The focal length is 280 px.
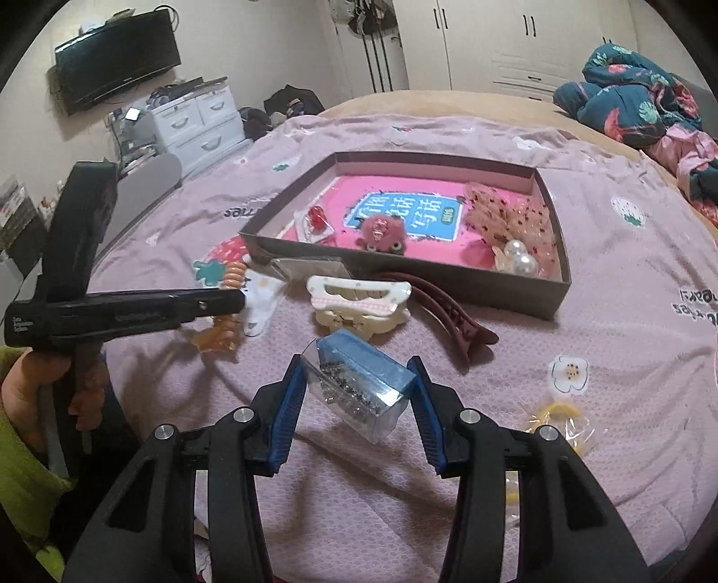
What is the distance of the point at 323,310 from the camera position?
189mm

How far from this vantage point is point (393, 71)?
236.5 centimetres

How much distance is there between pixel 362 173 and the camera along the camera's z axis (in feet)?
1.30

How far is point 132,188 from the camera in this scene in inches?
32.24

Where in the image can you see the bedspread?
(605, 314)

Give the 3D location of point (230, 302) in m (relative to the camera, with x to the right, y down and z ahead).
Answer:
(-0.091, 0.006, 0.184)

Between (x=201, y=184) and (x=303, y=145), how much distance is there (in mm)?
246

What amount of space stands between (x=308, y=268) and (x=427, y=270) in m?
0.09

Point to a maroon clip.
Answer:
(448, 309)

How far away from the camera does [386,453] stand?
135 millimetres

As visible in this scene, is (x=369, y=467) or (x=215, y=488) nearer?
(x=215, y=488)

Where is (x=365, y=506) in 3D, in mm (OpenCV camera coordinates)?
(5, 115, 117)

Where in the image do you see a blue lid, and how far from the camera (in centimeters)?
(366,356), 10.5 centimeters

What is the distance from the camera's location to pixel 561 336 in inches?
6.32

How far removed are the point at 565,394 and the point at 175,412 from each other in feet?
0.92

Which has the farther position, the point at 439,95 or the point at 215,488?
the point at 439,95

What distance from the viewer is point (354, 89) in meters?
2.70

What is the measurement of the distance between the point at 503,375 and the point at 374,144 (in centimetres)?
45.8

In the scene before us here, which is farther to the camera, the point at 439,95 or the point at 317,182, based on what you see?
the point at 439,95

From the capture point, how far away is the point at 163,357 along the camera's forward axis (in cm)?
20.6
